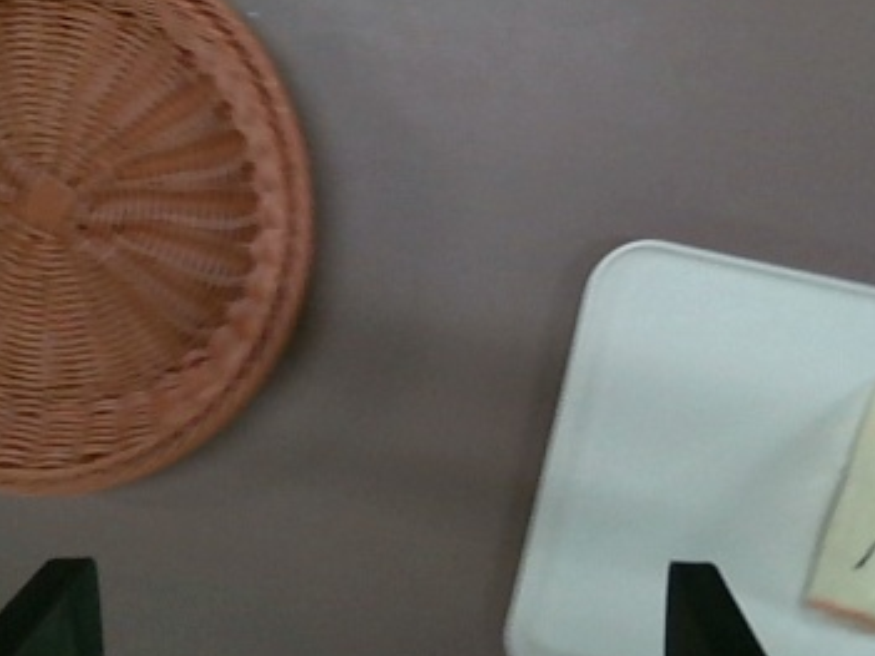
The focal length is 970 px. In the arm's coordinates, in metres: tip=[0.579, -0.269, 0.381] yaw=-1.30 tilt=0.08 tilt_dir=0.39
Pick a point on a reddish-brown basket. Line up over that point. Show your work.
Reddish-brown basket: pixel (21, 185)
Where the gripper would land: (444, 295)
Offset right in the image ≈ -0.226 m
Offset up in the image ≈ 0.064 m
Image right, in the arm's axes = (cos(yaw), sin(yaw)) = (cos(-1.30), sin(-1.30)) = (0.267, -0.964)
Image up, in the arm's axes = (-sin(yaw), cos(yaw)) = (0.964, 0.267)
Move = offset right × image right + offset up × image up = -0.226 × (0.267, -0.964) + 0.064 × (0.964, 0.267) = (0.001, 0.235) m
New position = tip + move = (0.579, -0.269) + (0.001, 0.235) = (0.580, -0.034) m
Length of the move = √(0.001² + 0.235²) = 0.235 m
Lined up before moving (within 0.02 m)? 0.235 ≥ 0.02, so no
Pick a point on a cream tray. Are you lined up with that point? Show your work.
Cream tray: pixel (706, 427)
Where the gripper would land: (444, 295)
Offset right in the image ≈ 0.146 m
Offset up in the image ≈ -0.078 m
Image right, in the arm's axes = (cos(yaw), sin(yaw)) = (cos(-1.30), sin(-1.30)) = (0.267, -0.964)
Image up, in the arm's axes = (-sin(yaw), cos(yaw)) = (0.964, 0.267)
Move = offset right × image right + offset up × image up = 0.146 × (0.267, -0.964) + (-0.078) × (0.964, 0.267) = (-0.036, -0.162) m
New position = tip + move = (0.579, -0.269) + (-0.036, -0.162) = (0.543, -0.431) m
Length of the move = √((-0.036)² + (-0.162)²) = 0.166 m
Lined up (within 0.02 m)? 0.166 ≥ 0.02, so no
